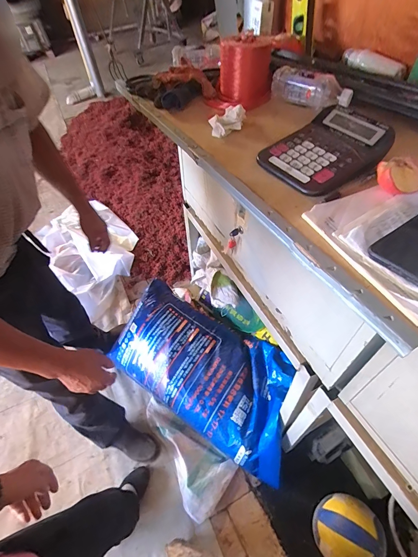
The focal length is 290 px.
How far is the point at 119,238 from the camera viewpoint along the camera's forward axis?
1792 millimetres

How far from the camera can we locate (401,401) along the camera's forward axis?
0.501 metres

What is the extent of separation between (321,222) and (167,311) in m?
0.954

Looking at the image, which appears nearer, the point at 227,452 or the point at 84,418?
the point at 84,418

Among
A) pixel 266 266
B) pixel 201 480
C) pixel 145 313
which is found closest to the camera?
pixel 266 266

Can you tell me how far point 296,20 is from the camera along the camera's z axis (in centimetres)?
72.0

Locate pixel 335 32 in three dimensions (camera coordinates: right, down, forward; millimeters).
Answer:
(310, -605, 724)

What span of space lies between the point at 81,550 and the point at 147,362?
59.5 centimetres

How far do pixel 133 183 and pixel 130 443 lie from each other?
5.208 feet

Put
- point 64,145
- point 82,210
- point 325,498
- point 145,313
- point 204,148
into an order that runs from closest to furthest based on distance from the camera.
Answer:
point 204,148 < point 82,210 < point 325,498 < point 145,313 < point 64,145

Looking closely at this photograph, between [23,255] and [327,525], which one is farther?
[327,525]

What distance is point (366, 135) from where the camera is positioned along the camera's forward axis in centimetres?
45.8

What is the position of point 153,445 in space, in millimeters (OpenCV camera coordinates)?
(-206, 622, 1096)

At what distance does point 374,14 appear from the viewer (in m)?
0.645

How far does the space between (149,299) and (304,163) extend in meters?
0.953

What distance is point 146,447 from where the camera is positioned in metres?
1.095

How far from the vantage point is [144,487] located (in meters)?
1.080

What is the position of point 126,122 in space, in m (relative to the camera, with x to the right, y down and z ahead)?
(-0.652, -1.224, 2.314)

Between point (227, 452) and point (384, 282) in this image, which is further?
point (227, 452)

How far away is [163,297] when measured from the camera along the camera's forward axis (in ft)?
4.247

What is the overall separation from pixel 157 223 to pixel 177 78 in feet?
3.953

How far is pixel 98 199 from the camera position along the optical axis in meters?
2.225

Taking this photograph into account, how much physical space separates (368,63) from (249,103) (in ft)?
0.971
